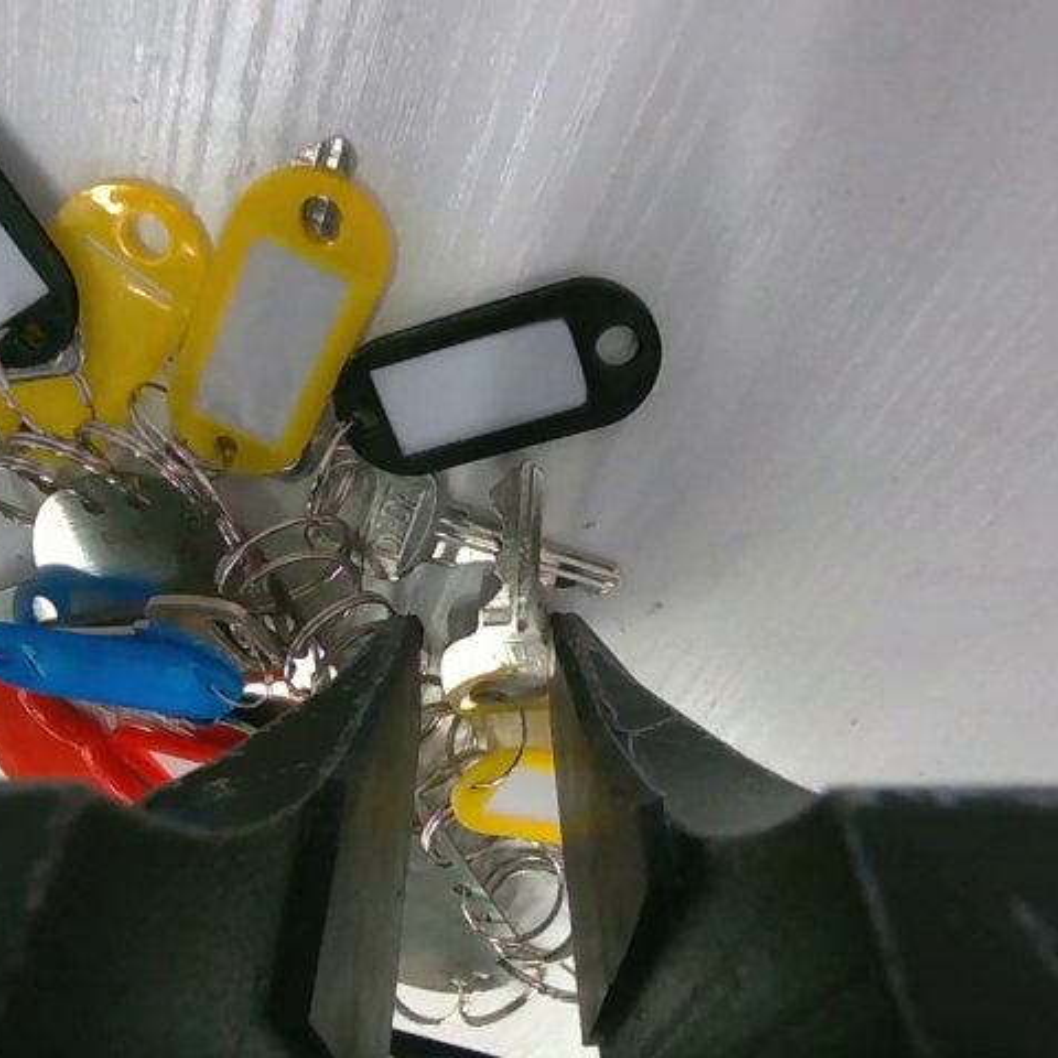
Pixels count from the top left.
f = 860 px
Operator: Someone faces the lens and wants the stamped key at (499,666). Starting from the yellow tag at (298,281), which way should they reach, their right or left?
Robot: left
Operator: If the robot clears objects from left to right in the image, which does it pick first, the stamped key at (499,666) or the yellow tag at (298,281)?
Robot: the yellow tag
